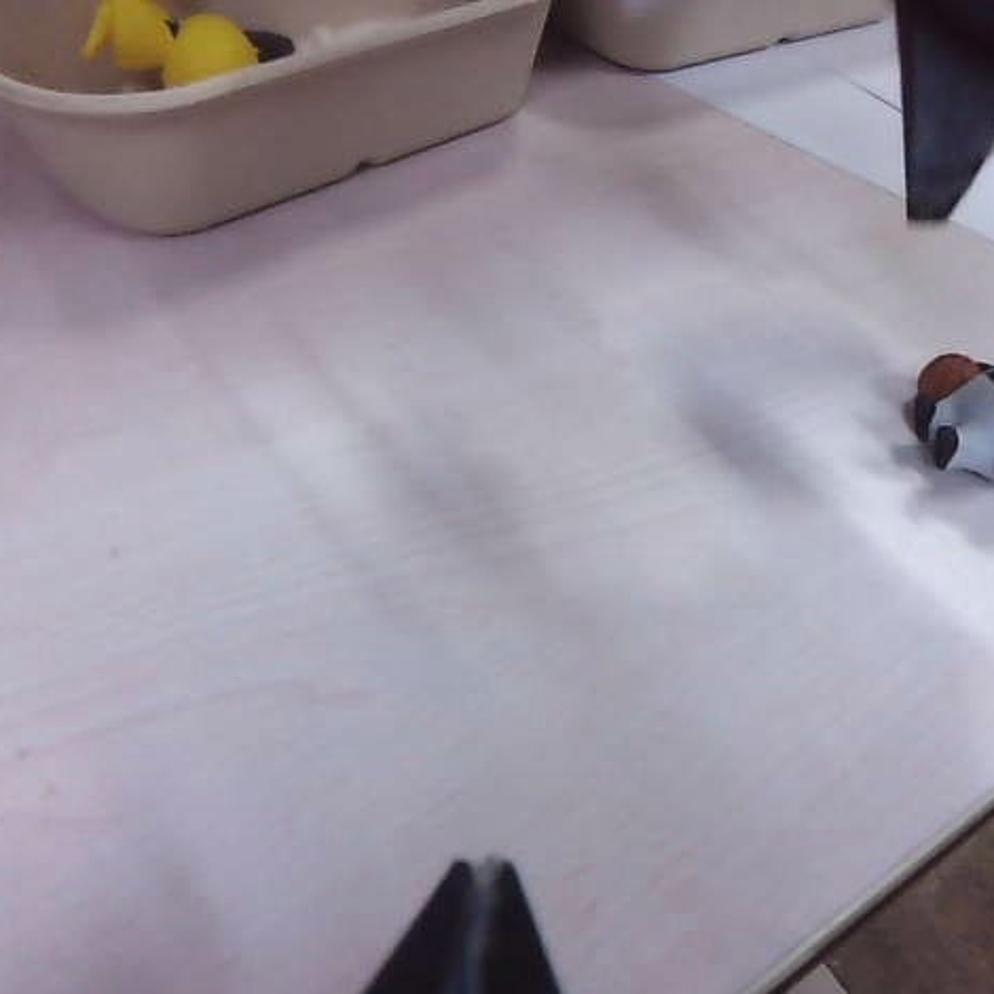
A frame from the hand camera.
The TCP must translate sideways to align with the yellow doll at [172, 43], by 11 cm left.
In the wrist camera image, the vertical offset of the yellow doll at [172, 43] from the gripper's pointing line is 6 cm up.
From the lens, the yellow doll at [172, 43] is about 29 cm away.
